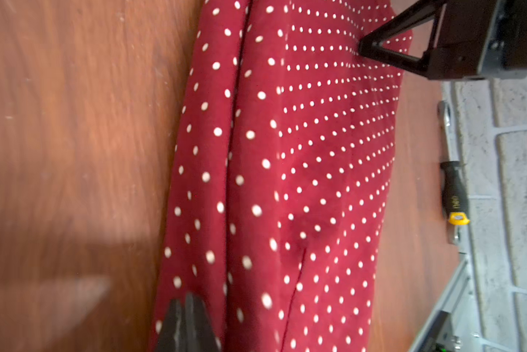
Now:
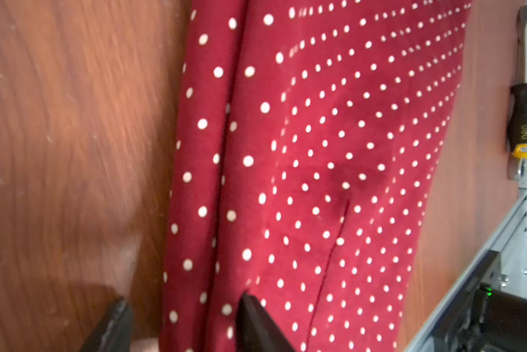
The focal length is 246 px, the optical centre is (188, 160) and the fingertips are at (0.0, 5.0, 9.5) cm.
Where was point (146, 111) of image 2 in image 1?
[133, 158]
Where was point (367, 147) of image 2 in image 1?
[320, 202]
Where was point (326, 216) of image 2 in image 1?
[287, 262]
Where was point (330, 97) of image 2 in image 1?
[290, 159]
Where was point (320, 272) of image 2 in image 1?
[284, 317]
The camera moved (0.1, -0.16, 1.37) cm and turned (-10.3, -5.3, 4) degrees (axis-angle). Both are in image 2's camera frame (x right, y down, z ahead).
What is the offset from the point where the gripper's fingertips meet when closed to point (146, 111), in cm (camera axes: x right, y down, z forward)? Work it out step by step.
Same point in image 1: (133, 158)
Lens distortion: small
Without the rotation = (133, 158) rotated by (10.3, 5.3, -4) degrees = (154, 117)
Parallax in x = 154 - 146 = 8 px, too small to triangulate
Depth: about 9.5 cm
Right of the camera = (x - centre x) * depth / focal length = (146 - 188) * 9.5 / 246 = -1.6 cm
Down from the camera = (y - centre y) * depth / focal length = (111 - 160) * 9.5 / 246 = -1.9 cm
Offset = (right, down, depth) - fingertips = (-1.6, -1.9, 9.5) - (0.0, 5.0, 9.5) = (-1.6, -6.9, 0.0) cm
Would closing now pinch that exact spot? no
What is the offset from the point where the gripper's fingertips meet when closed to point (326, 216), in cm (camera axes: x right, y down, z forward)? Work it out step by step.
Same point in image 1: (287, 262)
Lens distortion: small
Without the rotation = (287, 262) rotated by (10.3, 5.3, -4) degrees = (314, 209)
Parallax in x = 314 - 326 = -12 px
Pixels from centre = 314 - 188 = 126 px
Depth = (focal length * move right - pixels from centre * move ahead) / parallax = (246 * 0.1 - 126 * 1.37) / (-12) = (24.6 - 172.62) / (-12) = -148.02 / (-12) = 12.3 cm
Right of the camera: about 6.9 cm
Down from the camera: about 2.6 cm
Offset = (right, down, depth) - fingertips = (6.9, 2.6, 12.3) - (0.0, 5.0, 9.5) = (6.9, -2.4, 2.8) cm
Would closing now pinch that exact spot? no
